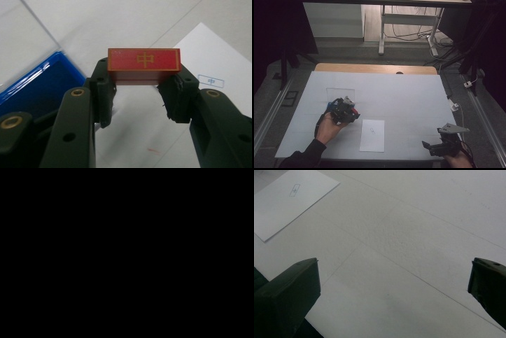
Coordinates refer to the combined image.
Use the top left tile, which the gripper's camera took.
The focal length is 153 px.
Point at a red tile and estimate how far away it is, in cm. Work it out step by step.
Location: (143, 64)
Edges: (107, 66), (181, 66)
Span in pixels = 181 - 107 = 74 px
Real span ≈ 3.8 cm
Depth = focal length × real span / span in pixels = 153 × 3.8 / 74 = 7.9 cm
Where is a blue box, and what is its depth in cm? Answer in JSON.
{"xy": [31, 91], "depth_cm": 15.0}
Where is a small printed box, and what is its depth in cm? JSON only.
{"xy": [210, 81], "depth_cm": 17.2}
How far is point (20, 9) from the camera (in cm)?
19.3
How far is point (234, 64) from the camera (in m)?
0.179
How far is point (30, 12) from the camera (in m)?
0.192
